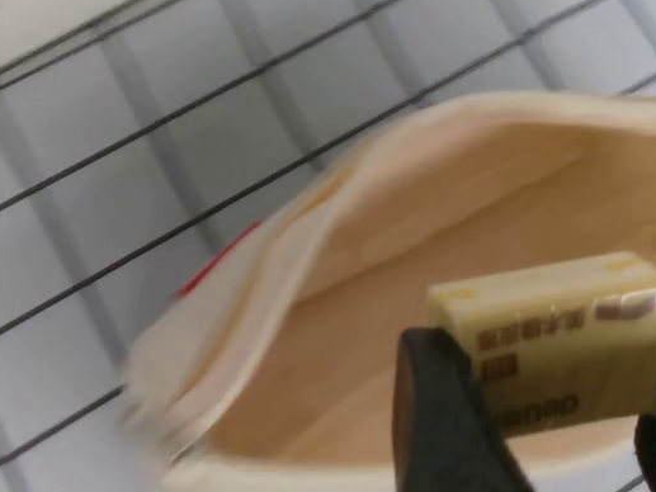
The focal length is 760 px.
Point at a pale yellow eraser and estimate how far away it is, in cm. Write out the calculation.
Position in the image: (553, 334)
Edges: (540, 267), (568, 425)
Size in the image = sqrt((568 - 540)**2 + (425 - 267)**2) = 160 px
True size ~ 2.4 cm
Distance from the camera = focal length * true size / size in the image = 760 * 2.4 / 160 = 11.4 cm
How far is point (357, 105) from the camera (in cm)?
31.2
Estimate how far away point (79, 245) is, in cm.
29.7
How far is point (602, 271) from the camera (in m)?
0.116
